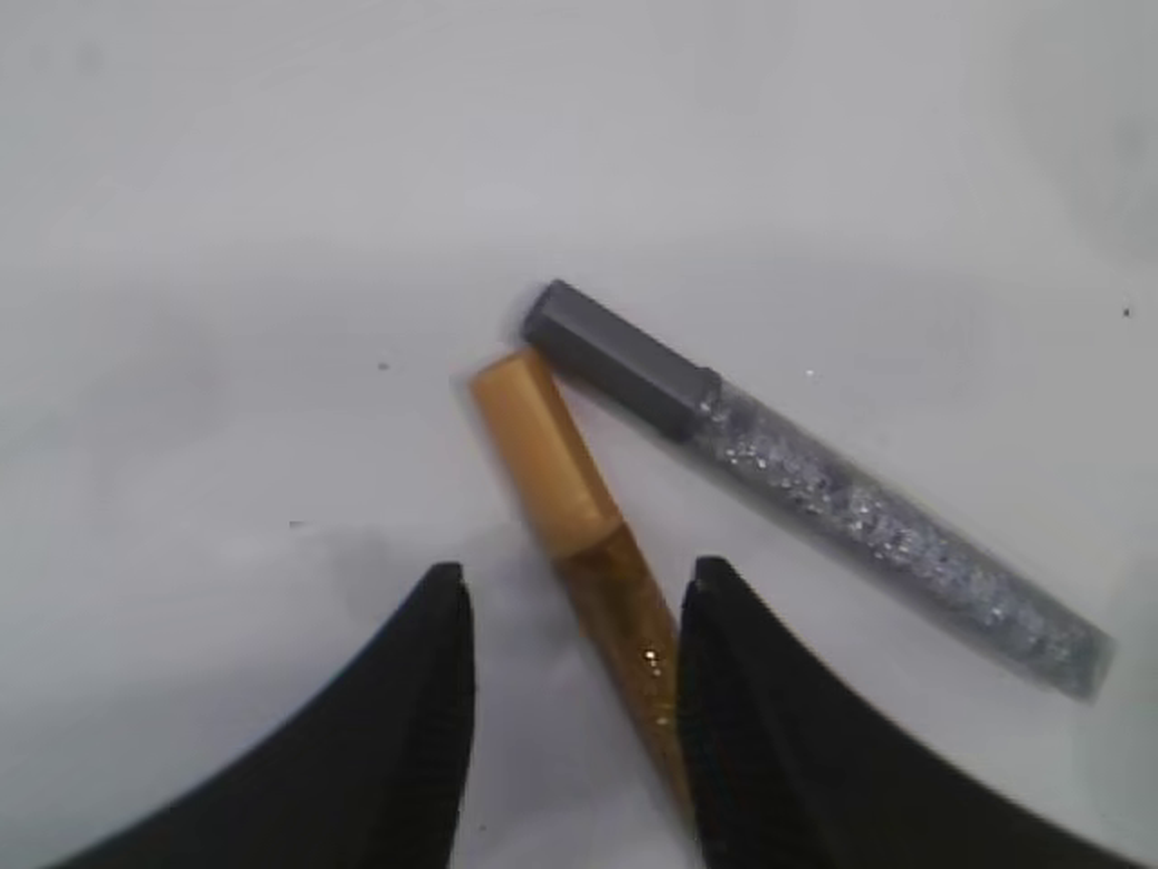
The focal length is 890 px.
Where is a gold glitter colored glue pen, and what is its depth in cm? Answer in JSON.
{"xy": [617, 598], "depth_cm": 14.4}
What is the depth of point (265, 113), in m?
0.139
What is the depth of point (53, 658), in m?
0.136
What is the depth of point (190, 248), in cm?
13.8
